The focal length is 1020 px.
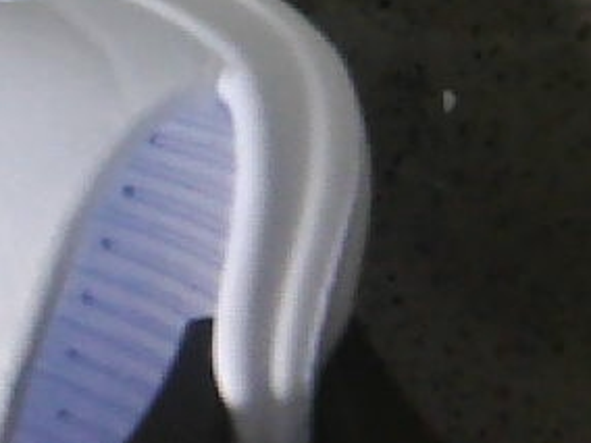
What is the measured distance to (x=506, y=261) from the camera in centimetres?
15.3

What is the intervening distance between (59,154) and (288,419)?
5.4 centimetres

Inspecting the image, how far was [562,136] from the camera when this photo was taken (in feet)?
0.48

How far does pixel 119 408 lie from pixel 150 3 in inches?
2.26

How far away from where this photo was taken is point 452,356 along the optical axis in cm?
16.1

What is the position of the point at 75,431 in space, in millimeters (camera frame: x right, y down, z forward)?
(-32, 30, 150)

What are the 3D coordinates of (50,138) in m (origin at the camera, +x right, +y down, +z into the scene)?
(-0.032, -0.011, 0.132)

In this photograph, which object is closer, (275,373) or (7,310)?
(275,373)

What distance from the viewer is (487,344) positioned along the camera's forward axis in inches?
6.13

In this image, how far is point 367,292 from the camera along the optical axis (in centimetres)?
17.7

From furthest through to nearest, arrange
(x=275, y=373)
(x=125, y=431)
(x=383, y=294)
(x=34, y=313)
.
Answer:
(x=383, y=294) > (x=125, y=431) > (x=34, y=313) > (x=275, y=373)

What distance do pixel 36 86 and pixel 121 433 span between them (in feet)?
0.17

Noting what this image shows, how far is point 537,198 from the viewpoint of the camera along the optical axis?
0.15 m

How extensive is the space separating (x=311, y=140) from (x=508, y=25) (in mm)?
54

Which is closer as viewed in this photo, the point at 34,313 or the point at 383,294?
the point at 34,313

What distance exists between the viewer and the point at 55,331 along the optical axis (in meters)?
0.15

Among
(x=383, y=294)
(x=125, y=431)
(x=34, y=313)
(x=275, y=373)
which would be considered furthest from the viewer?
(x=383, y=294)

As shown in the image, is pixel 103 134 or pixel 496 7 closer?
pixel 103 134

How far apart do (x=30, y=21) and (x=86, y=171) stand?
2.7cm

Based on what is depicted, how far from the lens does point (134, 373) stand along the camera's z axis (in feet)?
0.48

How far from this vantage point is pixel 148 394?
145mm

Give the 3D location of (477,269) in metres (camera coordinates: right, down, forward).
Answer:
(0.028, 0.007, 0.158)
